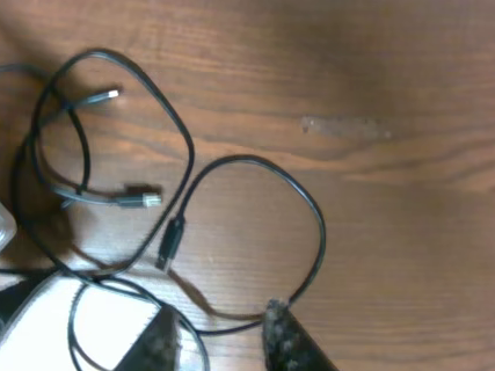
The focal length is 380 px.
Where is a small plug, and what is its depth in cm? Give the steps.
Position in the image: (176, 225)
Endpoints: (160, 269), (179, 216)
Span in pixels = √((179 - 160)² + (269 - 216)²) = 56 px
True span ≈ 4.9 cm
Depth = focal length · true span / span in pixels = 380 · 4.9 / 56 = 33.3 cm
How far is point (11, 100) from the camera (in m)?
0.30
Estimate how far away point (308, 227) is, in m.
0.33
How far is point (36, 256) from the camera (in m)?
0.31
